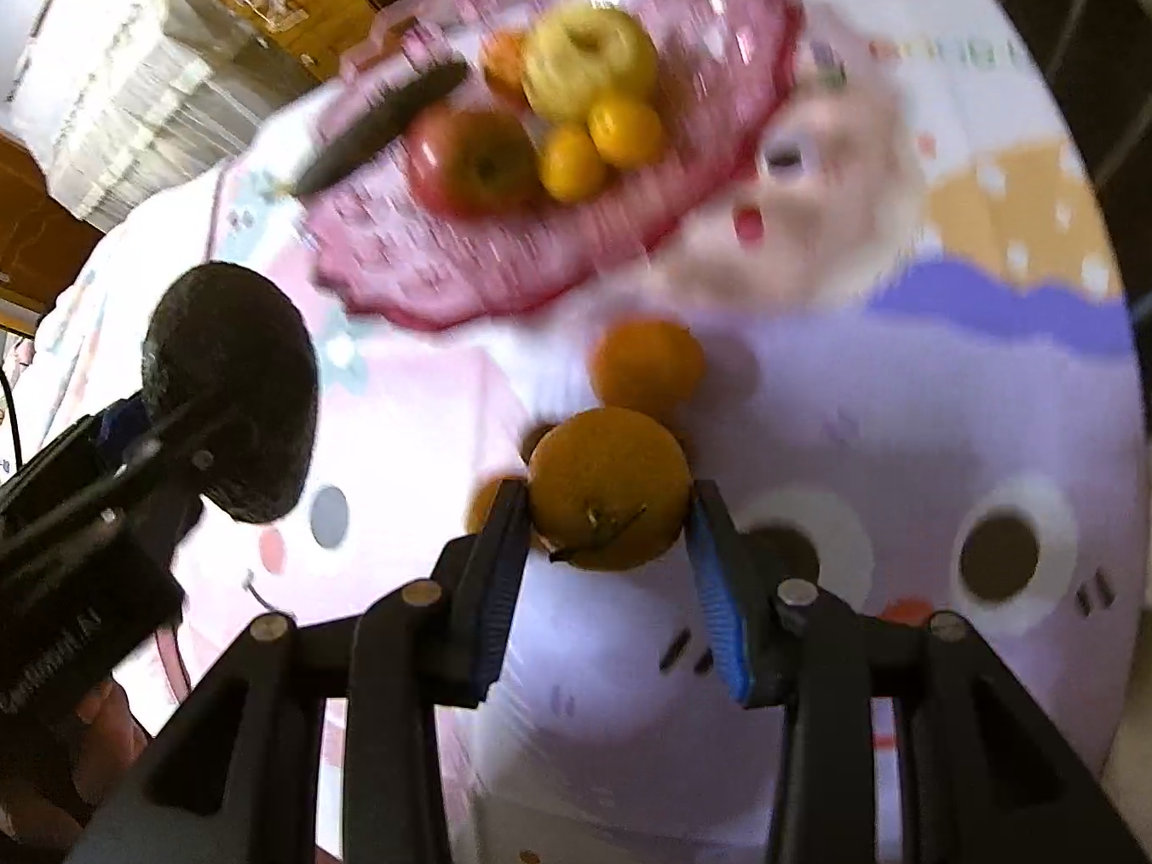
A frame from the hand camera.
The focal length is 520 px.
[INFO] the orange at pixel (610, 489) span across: 4cm
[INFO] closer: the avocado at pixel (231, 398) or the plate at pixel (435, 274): the avocado
